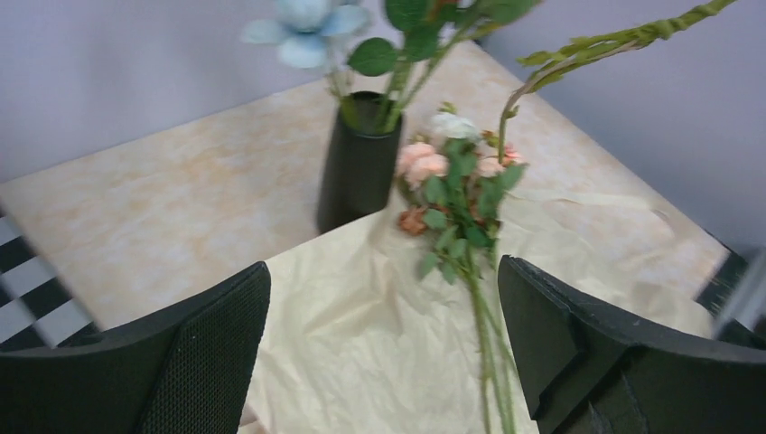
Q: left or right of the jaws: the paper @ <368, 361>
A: left
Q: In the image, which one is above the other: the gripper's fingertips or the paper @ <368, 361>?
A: the gripper's fingertips
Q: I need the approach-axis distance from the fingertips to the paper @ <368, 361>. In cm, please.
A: around 8.2 cm
